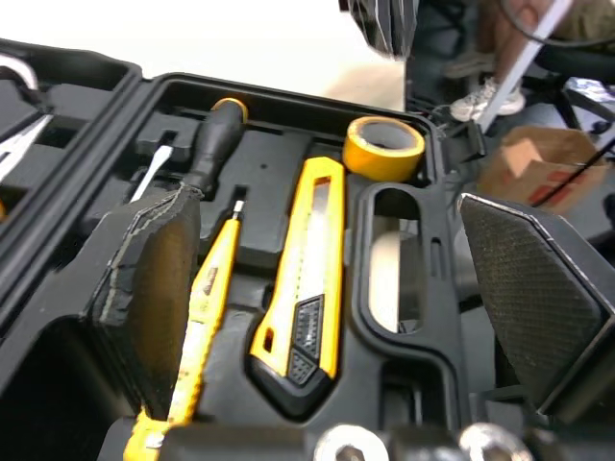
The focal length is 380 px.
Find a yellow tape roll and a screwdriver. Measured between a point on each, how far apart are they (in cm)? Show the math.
Yellow tape roll: at (382, 148), depth: about 21.9 cm
Screwdriver: at (221, 132), depth: about 22.3 cm
Gap in the image plane: about 9.4 cm
Depth gap = 22.3 - 21.9 = 0.4 cm
Total distance = sqrt(gap in the image plane^2 + depth gap^2) = sqrt(9.4^2 + 0.4^2) = 9.4 cm
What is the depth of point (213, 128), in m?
0.224
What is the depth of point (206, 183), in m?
0.202
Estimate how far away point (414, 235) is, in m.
0.208
